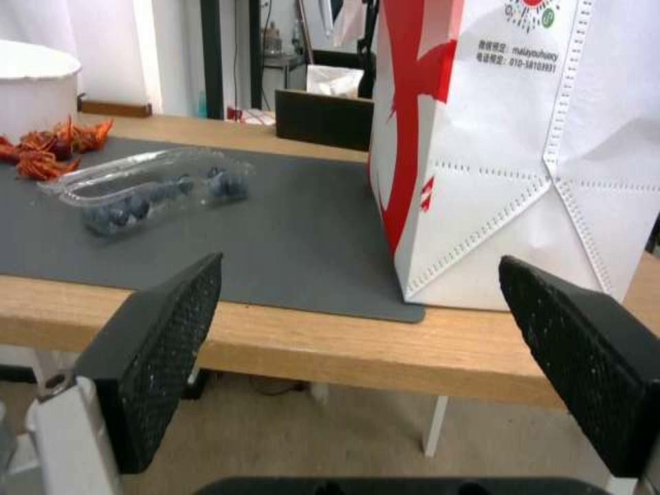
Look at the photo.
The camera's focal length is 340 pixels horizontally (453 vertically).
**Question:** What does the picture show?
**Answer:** A robot gripper faces a wooden table holding a large white and red paper bag, a clear plastic package with dark round items, and some red crayfish-like objects on a grey mat.

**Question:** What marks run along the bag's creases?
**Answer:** rows of small dashes

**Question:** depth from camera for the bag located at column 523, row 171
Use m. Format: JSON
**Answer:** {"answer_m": 0.25}

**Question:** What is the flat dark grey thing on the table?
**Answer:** a mat

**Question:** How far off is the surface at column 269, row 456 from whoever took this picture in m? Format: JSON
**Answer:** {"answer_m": 1.05}

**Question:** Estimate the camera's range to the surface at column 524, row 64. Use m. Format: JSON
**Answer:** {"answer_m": 0.23}

